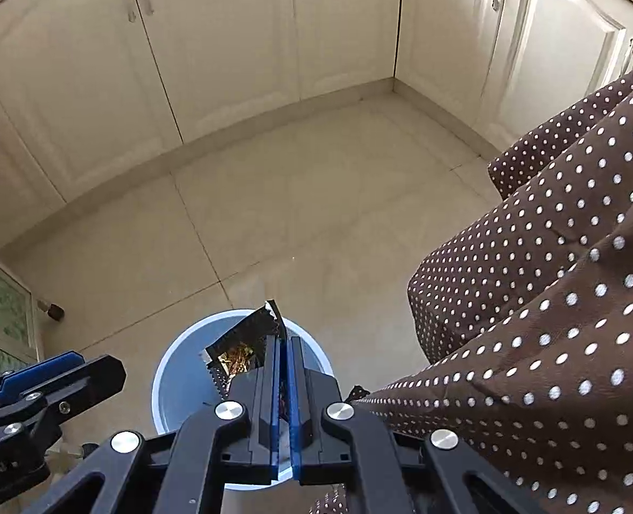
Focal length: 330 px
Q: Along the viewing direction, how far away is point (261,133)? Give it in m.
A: Looking through the camera, point (261,133) is about 1.092 metres away.
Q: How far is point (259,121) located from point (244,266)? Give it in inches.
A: The real-world distance between point (259,121) and point (244,266) is approximately 21.2 inches.
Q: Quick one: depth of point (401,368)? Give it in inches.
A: The estimated depth of point (401,368) from the camera is 26.3 inches.
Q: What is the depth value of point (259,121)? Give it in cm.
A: In this image, the depth of point (259,121) is roughly 104.5 centimetres.
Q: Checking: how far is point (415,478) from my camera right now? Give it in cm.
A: Seen from the camera, point (415,478) lies at a depth of 6.3 centimetres.
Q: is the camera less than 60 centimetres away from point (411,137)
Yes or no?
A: No.
